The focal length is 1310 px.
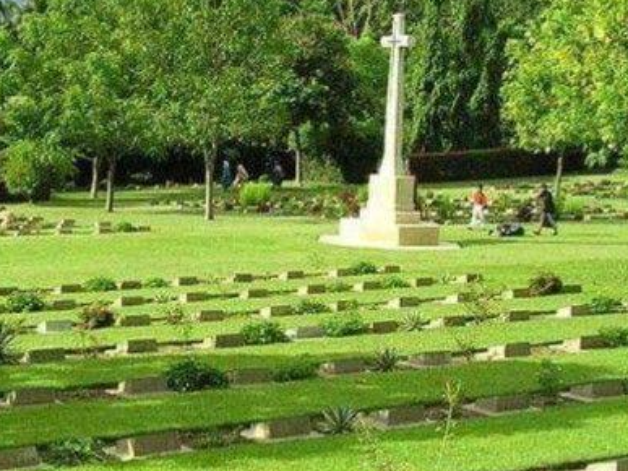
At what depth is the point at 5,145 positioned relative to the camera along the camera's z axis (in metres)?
60.8

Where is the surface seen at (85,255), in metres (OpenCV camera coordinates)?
(-6.15, 0.55, 35.26)

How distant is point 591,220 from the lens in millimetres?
48246

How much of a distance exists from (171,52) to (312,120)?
17.9m

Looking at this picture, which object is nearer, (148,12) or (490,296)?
(490,296)

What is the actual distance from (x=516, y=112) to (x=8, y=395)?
38.0 meters

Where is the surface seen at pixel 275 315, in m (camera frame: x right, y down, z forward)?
(-0.71, 1.47, 23.98)

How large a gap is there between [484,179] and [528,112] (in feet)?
73.1

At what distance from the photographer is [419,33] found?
77064 millimetres

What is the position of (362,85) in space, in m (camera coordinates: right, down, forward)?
(2.57, -7.91, 69.26)

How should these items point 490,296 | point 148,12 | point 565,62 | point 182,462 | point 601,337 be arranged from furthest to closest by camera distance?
point 148,12
point 565,62
point 490,296
point 601,337
point 182,462

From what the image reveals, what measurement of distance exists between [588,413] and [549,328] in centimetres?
710

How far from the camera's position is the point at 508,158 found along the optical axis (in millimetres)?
73184

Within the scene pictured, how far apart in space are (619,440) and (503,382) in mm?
3481

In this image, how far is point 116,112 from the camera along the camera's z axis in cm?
4947

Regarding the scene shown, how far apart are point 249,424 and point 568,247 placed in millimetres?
24473

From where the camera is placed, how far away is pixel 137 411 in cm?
1525

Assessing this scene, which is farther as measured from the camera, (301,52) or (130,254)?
(301,52)

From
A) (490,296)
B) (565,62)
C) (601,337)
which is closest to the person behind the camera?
(601,337)

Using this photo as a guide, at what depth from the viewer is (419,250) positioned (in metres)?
36.8

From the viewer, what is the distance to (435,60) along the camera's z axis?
74.0 metres

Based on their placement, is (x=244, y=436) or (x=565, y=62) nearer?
(x=244, y=436)

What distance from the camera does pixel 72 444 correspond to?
13.3 metres
